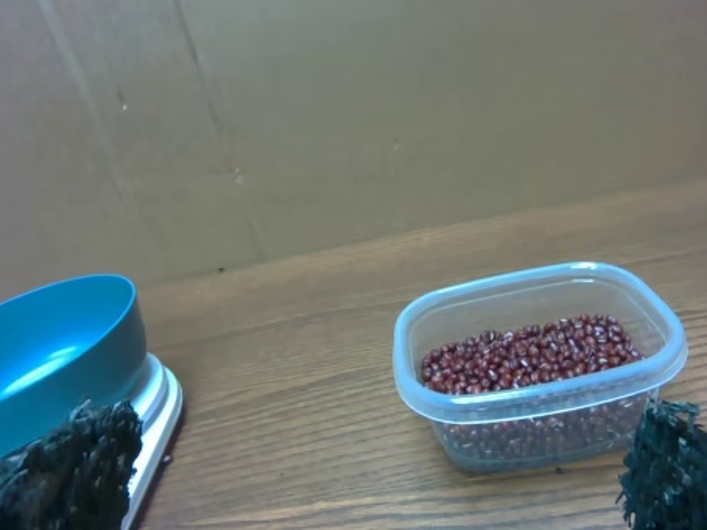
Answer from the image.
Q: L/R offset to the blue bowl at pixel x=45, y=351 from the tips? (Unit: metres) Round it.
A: 0.29 metres left, approximately.
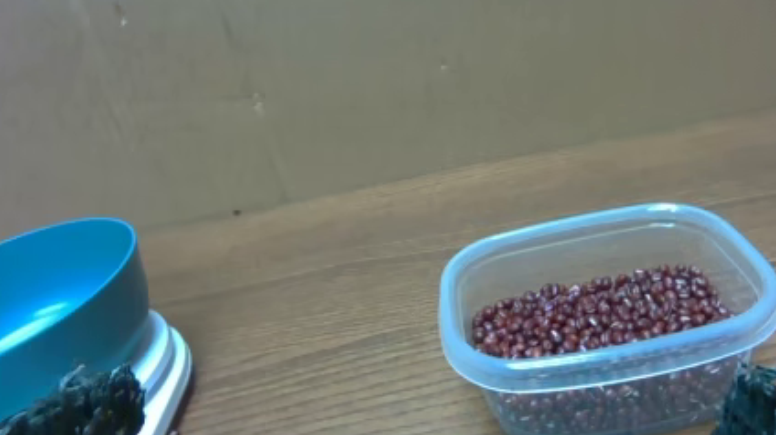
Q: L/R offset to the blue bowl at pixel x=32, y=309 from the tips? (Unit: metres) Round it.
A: 0.29 metres left, approximately.
